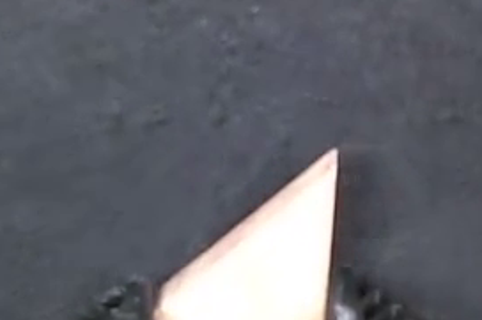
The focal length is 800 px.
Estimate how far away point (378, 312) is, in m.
0.11
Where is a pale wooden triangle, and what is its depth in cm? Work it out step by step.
Location: (264, 308)
Endpoints: (160, 290), (326, 304)
Span in pixels = √((326 - 160)² + (304 - 290)²) = 167 px
Actual span ≈ 2.5 cm
Depth = focal length · actual span / span in pixels = 800 · 2.5 / 167 = 12.0 cm
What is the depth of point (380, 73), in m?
0.11
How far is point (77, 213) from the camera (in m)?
0.12
